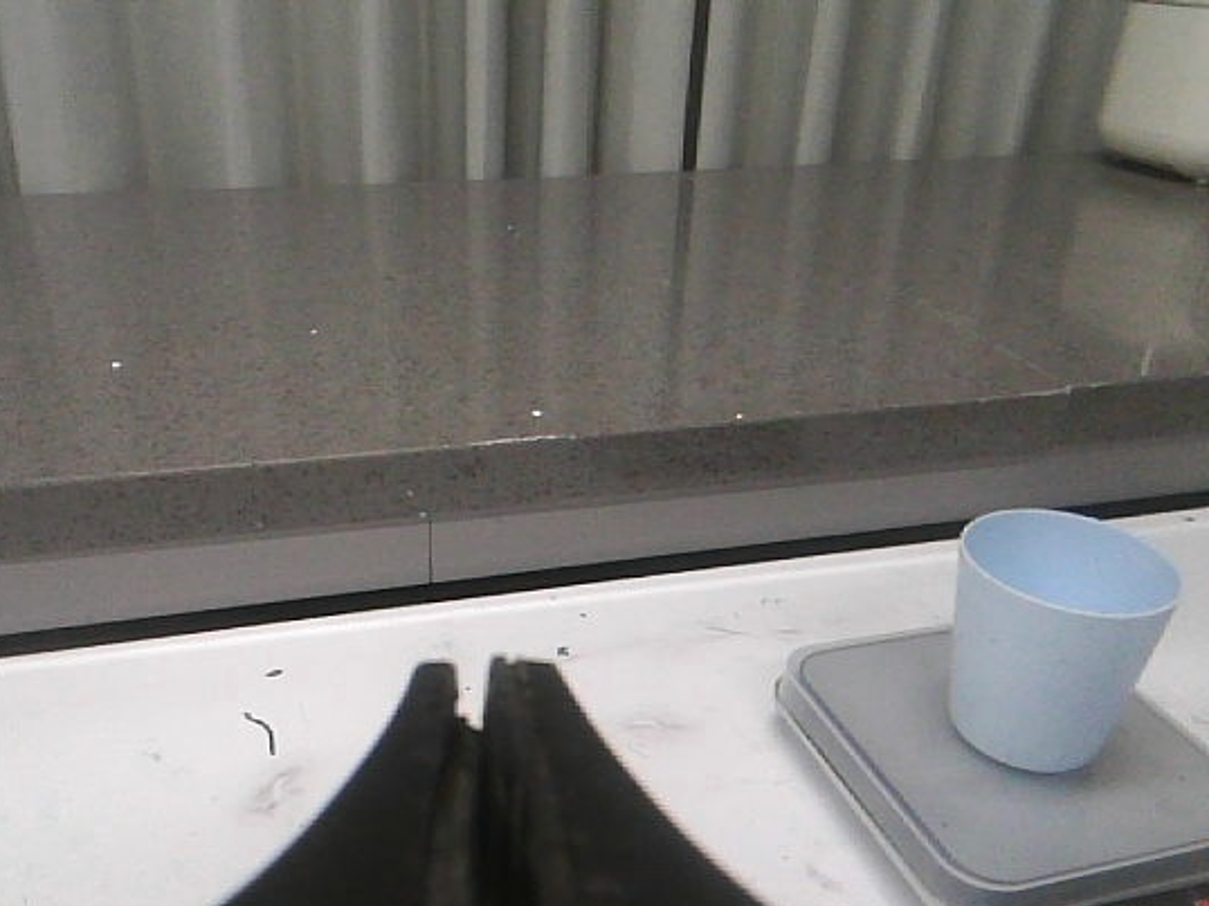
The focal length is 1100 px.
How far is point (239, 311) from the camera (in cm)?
76.3
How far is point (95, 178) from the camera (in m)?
1.111
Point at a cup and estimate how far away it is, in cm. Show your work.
Location: (1102, 583)
Opposite edges: (1051, 771), (1074, 516)
Apparent size = √((1074 − 1051)² + (771 − 516)²) = 256 px
Real size ≈ 10.0 cm
Distance from the camera = focal length × real size ÷ apparent size = 1100 × 10.0 ÷ 256 = 43.0 cm
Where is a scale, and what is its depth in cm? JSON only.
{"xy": [1066, 882], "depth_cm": 38.9}
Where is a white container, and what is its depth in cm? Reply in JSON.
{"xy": [1156, 100], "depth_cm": 113.9}
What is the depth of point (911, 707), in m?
0.470
